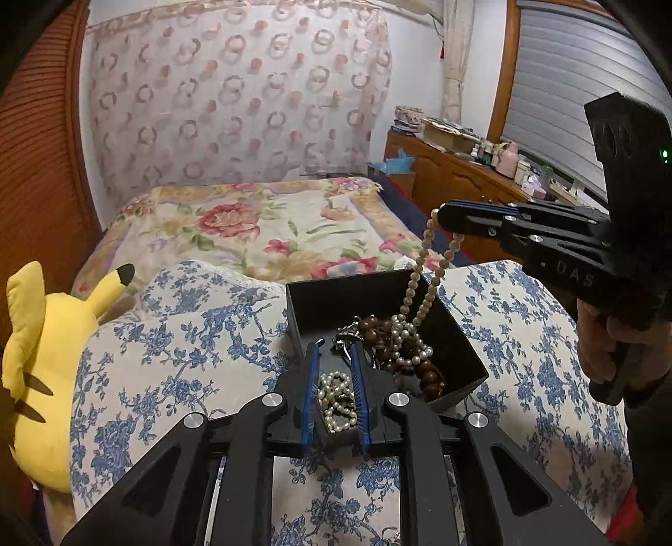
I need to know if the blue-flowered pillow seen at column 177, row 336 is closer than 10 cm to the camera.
no
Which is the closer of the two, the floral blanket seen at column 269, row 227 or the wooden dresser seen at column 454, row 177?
The closer one is the floral blanket.
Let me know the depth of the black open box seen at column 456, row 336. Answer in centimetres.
Around 19.8 cm.
